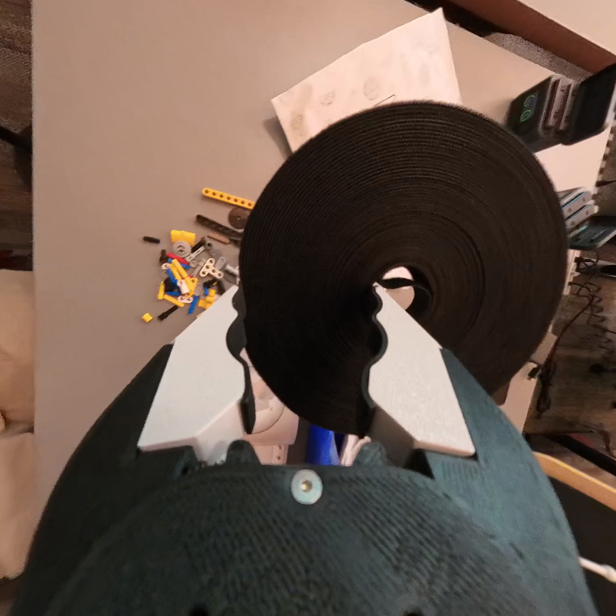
Question: Depth reading at the spot at (235, 188) (cm)? Just the number.
Answer: 30.3

Question: How far do you reckon the spot at (598, 65) is from the grey table at (133, 116) (cm)? Just the number.
Answer: 64.1

Question: What distance separates the spot at (593, 18) from the camera (cm)? Just the number.
Answer: 34.7

Question: Distance of the grey table at (133, 116) from the lens (cm)? Just the number.
Answer: 26.8

Question: Work out whether the spot at (598, 65) or the spot at (122, 293) is the more distant one.
Answer: spot at (598, 65)

